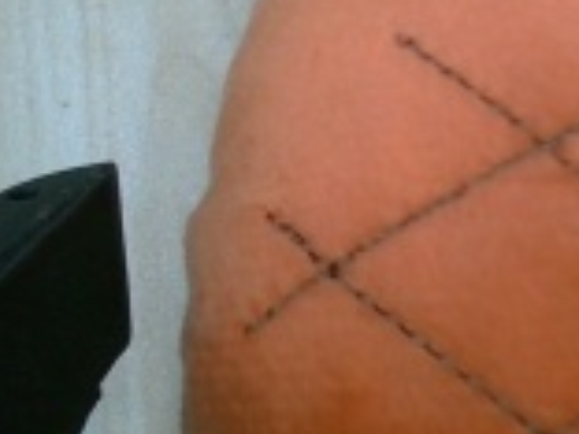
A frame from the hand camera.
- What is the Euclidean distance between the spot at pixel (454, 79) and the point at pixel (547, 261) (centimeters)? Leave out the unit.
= 1.9
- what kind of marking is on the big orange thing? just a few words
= dark crisscrossing dashed lines
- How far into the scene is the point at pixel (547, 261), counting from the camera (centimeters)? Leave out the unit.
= 7.0
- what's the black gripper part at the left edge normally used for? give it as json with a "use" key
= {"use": "gripping and holding objects"}
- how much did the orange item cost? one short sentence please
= i can't tell its price from the photo.
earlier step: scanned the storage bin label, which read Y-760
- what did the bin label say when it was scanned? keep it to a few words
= it said Y-760
